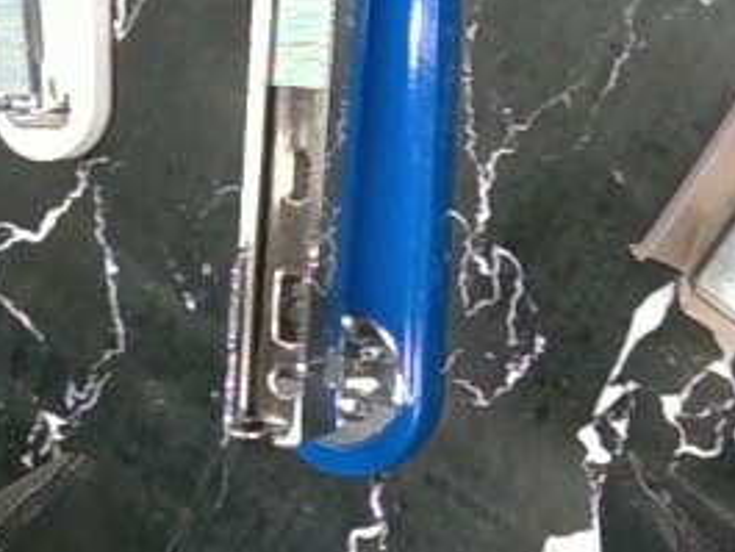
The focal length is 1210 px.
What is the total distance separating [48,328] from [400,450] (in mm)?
93

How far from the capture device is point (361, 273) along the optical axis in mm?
234

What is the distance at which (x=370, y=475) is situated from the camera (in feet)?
0.809

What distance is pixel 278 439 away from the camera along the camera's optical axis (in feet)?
0.707

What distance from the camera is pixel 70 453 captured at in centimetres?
28.1

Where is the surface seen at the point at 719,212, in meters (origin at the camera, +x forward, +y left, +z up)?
(0.203, -0.060, 0.011)

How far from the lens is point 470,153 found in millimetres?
230

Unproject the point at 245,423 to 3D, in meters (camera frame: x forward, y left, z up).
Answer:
(0.217, 0.022, -0.027)

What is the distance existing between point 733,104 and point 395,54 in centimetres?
6.1

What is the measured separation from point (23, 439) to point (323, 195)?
4.56 inches

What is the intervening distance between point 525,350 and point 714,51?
2.53 inches

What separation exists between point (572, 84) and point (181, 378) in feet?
0.351

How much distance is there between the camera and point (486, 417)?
0.234 m

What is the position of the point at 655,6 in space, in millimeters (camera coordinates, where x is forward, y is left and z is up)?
(211, -51, 47)

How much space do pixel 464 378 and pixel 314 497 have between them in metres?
0.044

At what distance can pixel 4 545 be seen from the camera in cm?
11.3

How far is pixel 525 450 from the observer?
0.759ft

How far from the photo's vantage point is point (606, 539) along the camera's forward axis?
0.142 metres
